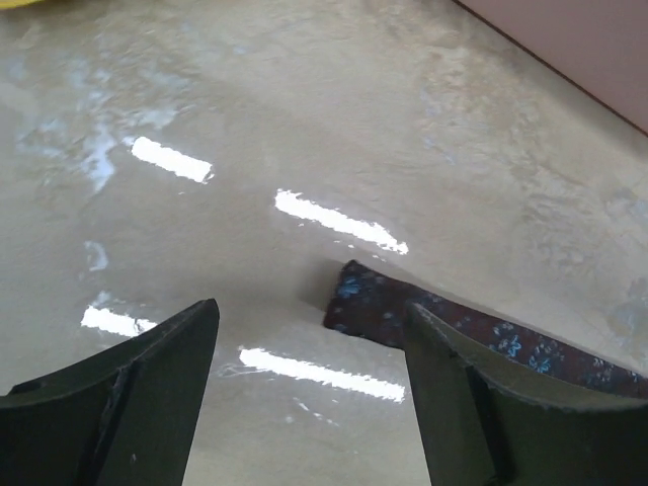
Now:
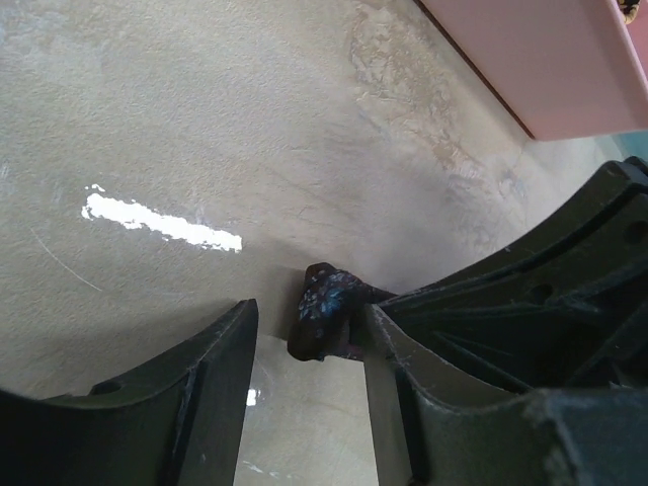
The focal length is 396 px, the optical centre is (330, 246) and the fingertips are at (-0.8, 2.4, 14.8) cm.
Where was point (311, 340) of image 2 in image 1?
[346, 320]
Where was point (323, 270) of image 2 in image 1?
[353, 266]
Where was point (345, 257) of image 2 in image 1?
[397, 261]
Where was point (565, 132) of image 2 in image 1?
out of view
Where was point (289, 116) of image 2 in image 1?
[354, 148]
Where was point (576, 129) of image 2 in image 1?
out of view
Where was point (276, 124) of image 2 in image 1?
[342, 154]
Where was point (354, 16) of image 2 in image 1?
[427, 59]
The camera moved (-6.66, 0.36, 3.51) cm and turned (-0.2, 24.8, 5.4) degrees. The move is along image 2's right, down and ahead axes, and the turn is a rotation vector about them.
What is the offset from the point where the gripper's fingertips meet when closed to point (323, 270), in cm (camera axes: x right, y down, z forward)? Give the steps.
Same point in image 1: (353, 266)
Lens distortion: small
Without the rotation = (353, 266) rotated by (0.2, -24.8, -5.4) degrees = (176, 272)
Disparity in x = 176 - 323 = -147 px
Pixels from centre = 176 - 330 = -154 px
Depth = (focal length * move right - pixels from centre * move ahead) / disparity = (396 * (-6.66) - (-154) * 3.51) / (-147) = (-2637.36 - (-540.54)) / (-147) = -2096.82 / (-147) = 14.3 cm
Right of the camera = (x - centre x) * depth / focal length = (323 - 330) * 14.3 / 396 = -0.3 cm
Down from the camera = (y - centre y) * depth / focal length = (270 - 246) * 14.3 / 396 = 0.9 cm
From the fingertips = (right, down, depth) - fingertips = (-0.3, 0.9, 14.3) - (-0.8, 2.4, 14.8) = (0.5, -1.5, -0.5) cm
Between the fingers? maybe
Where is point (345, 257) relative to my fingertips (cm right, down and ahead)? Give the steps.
Same point in image 1: (397, 261)
Lens distortion: small
Without the rotation = (397, 261) rotated by (0.2, -24.8, -5.4) degrees = (224, 262)
Disparity in x = 224 - 345 = -121 px
Pixels from centre = 224 - 330 = -106 px
Depth = (focal length * move right - pixels from centre * move ahead) / disparity = (396 * (-6.66) - (-106) * 3.51) / (-121) = (-2637.36 - (-372.06)) / (-121) = -2265.3 / (-121) = 18.7 cm
Right of the camera = (x - centre x) * depth / focal length = (345 - 330) * 18.7 / 396 = 0.7 cm
Down from the camera = (y - centre y) * depth / focal length = (257 - 246) * 18.7 / 396 = 0.5 cm
From the fingertips = (right, down, depth) - fingertips = (0.7, 0.5, 18.7) - (-0.8, 2.4, 14.8) = (1.5, -1.9, 3.9) cm
Between the fingers? no
